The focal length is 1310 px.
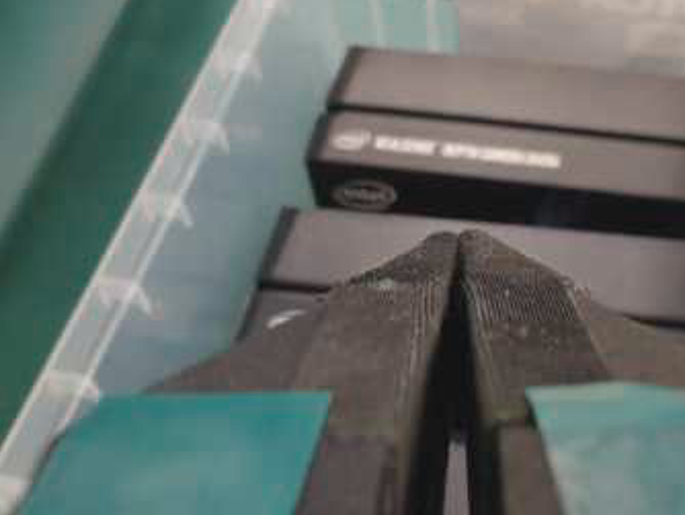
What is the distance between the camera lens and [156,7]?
0.672 meters

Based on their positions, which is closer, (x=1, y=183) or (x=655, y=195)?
(x=655, y=195)

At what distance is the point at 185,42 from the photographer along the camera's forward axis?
652 millimetres

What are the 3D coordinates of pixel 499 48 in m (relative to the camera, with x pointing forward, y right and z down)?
(0.483, 0.059, -0.078)

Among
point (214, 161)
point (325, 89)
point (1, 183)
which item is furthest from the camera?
point (1, 183)

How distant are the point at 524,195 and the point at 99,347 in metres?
0.147

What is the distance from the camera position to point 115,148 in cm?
61.1

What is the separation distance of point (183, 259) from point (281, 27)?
0.302 ft

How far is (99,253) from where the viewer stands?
57.3cm

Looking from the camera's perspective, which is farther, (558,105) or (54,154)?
(54,154)

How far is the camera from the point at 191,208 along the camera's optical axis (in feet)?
1.223

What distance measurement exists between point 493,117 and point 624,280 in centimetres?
7.7

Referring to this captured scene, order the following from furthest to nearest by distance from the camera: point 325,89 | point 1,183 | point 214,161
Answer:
point 1,183 > point 325,89 > point 214,161

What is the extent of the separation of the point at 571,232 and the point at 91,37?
318 millimetres

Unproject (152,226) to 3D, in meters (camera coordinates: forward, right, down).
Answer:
(0.359, -0.051, -0.008)

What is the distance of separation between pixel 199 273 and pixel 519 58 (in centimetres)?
16.5

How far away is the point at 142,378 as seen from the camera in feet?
1.174

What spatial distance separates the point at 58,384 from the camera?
32.8cm

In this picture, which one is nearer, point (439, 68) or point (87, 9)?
point (439, 68)

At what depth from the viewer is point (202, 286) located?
0.390 metres

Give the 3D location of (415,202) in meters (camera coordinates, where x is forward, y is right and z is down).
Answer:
(0.427, 0.024, -0.018)

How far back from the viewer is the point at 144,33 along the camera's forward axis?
66.0 cm

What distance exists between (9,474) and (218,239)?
107 mm
